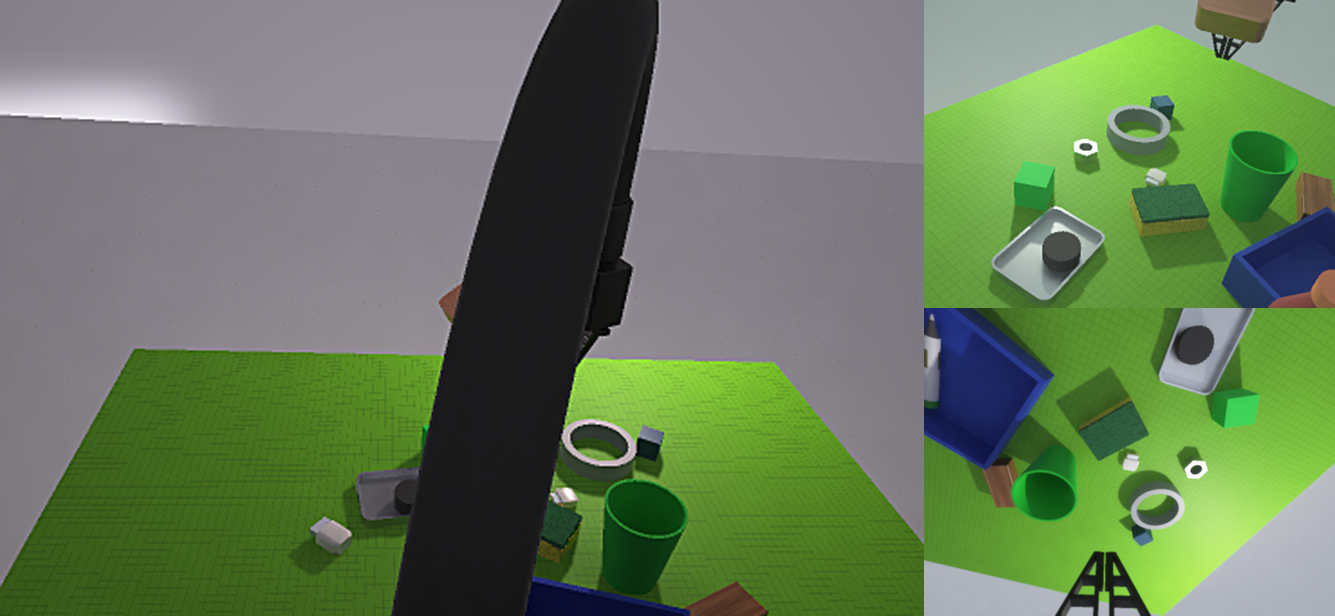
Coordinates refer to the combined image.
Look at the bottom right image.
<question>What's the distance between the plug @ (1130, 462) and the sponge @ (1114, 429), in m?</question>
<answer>0.07</answer>
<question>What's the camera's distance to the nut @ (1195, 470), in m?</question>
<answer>0.38</answer>
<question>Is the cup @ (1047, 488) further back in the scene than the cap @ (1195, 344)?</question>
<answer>yes</answer>
